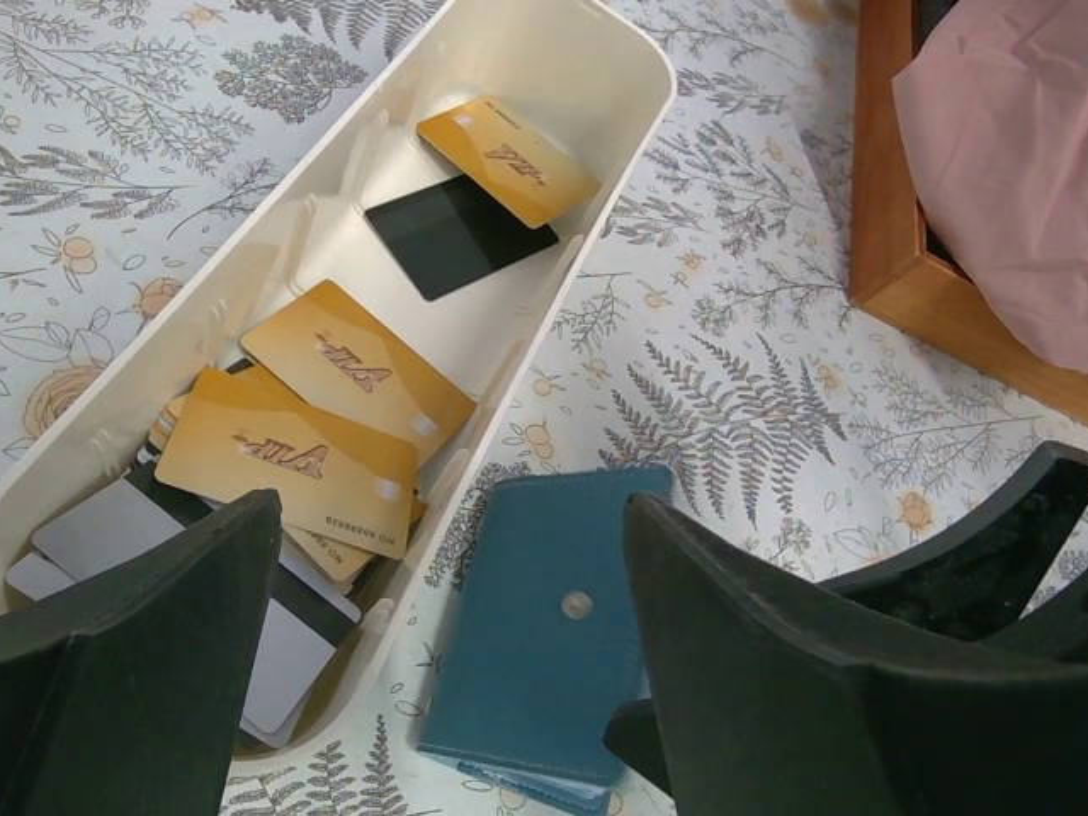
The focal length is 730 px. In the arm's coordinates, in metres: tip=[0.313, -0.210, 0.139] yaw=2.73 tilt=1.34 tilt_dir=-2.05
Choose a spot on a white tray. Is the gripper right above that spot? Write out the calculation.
White tray: at (553, 55)
Going straight down, the gripper lands at: (357, 607)
Gap right in the image ~ 0.072 m
Gap up in the image ~ 0.264 m
Image right, in the arm's axes = (cos(yaw), sin(yaw)) = (cos(2.73), sin(2.73)) = (-0.916, 0.400)
Image up, in the arm's axes = (-sin(yaw), cos(yaw)) = (-0.400, -0.916)
Move = gap right * image right + gap up * image up = 0.072 * (-0.916, 0.400) + 0.264 * (-0.400, -0.916) = (-0.172, -0.213) m
Target = tip + move = (0.313, -0.210) + (-0.172, -0.213) = (0.141, -0.423) m
Distance to move = sqrt((-0.172)**2 + (-0.213)**2) = 0.274 m
Lined up (within 0.02 m)? 0.274 >= 0.02, so no
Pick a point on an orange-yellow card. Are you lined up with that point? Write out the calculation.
Orange-yellow card: at (483, 136)
Going straight down, the gripper lands at: (357, 607)
Gap right in the image ~ 0.049 m
Gap up in the image ~ 0.236 m
Image right, in the arm's axes = (cos(yaw), sin(yaw)) = (cos(2.73), sin(2.73)) = (-0.916, 0.400)
Image up, in the arm's axes = (-sin(yaw), cos(yaw)) = (-0.400, -0.916)
Move = gap right * image right + gap up * image up = 0.049 * (-0.916, 0.400) + 0.236 * (-0.400, -0.916) = (-0.139, -0.197) m
Target = tip + move = (0.313, -0.210) + (-0.139, -0.197) = (0.174, -0.407) m
Distance to move = sqrt((-0.139)**2 + (-0.197)**2) = 0.241 m
Lined up (within 0.02 m)? 0.241 >= 0.02, so no
